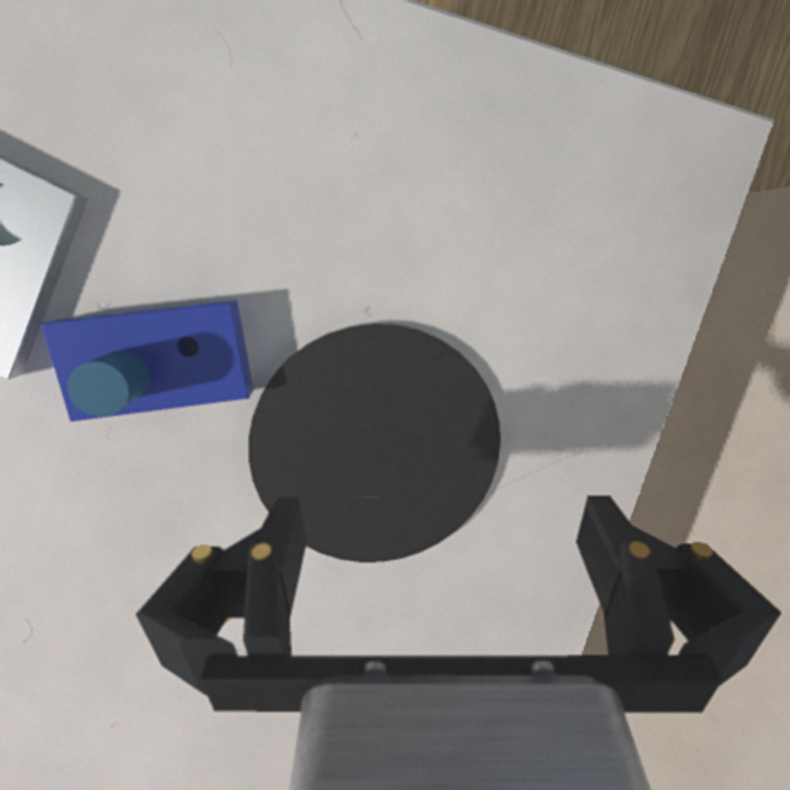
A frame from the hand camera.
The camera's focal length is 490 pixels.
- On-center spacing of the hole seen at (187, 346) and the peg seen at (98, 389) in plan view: 2.4 centimeters
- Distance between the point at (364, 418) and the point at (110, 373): 8.9 centimeters
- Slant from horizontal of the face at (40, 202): 0°
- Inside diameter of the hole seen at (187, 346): 0.7 centimeters
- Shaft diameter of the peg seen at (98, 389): 1.7 centimeters
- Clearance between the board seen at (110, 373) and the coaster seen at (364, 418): 0.3 centimeters
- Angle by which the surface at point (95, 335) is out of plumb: 90°
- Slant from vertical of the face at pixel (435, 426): 90°
